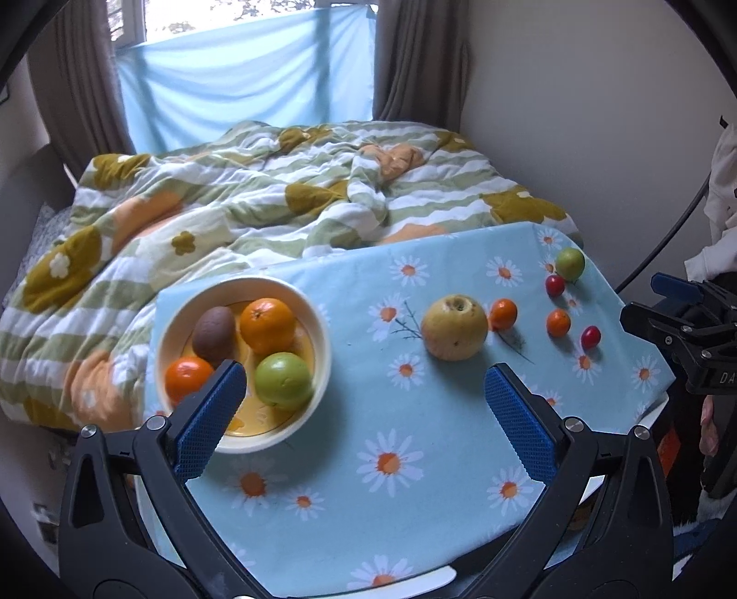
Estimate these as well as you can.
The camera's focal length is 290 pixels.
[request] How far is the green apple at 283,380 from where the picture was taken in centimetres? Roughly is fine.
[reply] 22 cm.
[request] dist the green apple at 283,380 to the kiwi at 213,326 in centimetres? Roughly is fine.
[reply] 11 cm.
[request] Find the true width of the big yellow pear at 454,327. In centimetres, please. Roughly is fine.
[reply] 7 cm.
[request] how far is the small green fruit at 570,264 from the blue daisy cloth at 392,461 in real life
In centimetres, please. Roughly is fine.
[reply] 37 cm.
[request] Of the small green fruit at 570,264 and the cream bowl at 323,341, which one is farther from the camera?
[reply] The small green fruit.
